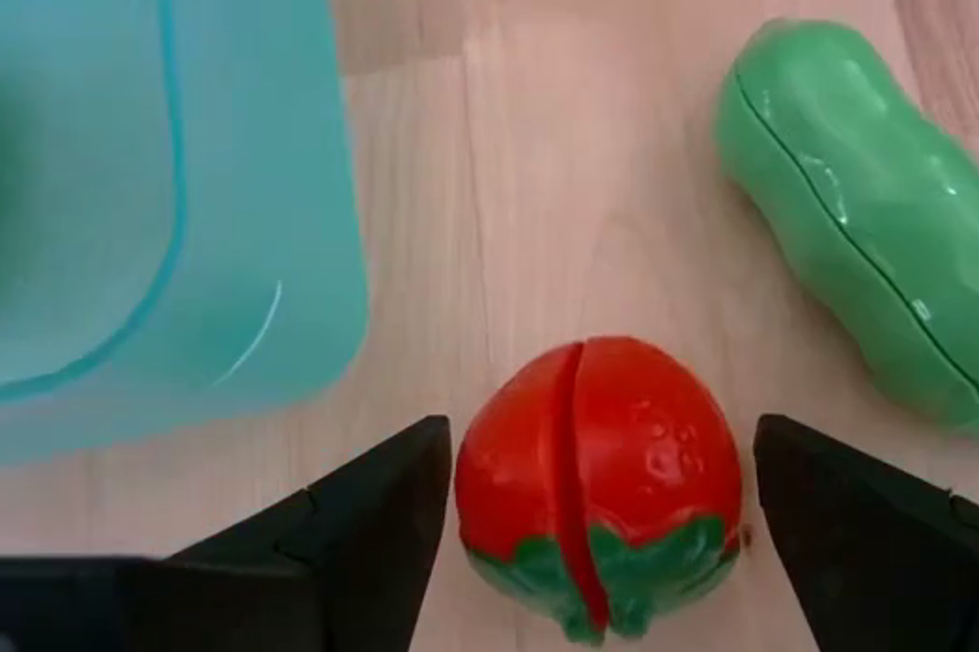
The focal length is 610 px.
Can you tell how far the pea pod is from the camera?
About 9 cm.
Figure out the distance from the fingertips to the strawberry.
About 3 cm.
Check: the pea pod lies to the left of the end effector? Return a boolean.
False
